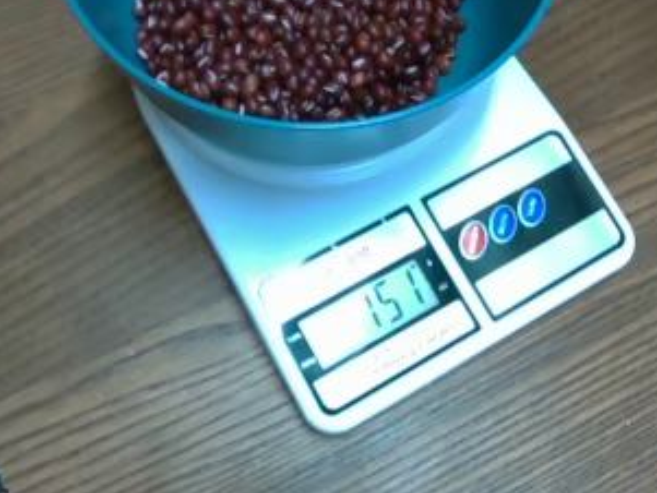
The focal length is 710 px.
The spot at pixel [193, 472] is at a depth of 26.3cm.
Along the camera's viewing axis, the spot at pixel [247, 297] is 26.5cm out.
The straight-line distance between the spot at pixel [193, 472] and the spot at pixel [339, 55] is 16.2cm.
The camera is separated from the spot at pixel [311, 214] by 27.4cm.
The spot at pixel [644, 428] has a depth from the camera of 27.4cm.
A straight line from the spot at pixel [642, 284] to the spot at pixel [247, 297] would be 16.4cm long.
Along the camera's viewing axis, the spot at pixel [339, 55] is 26.0cm out.
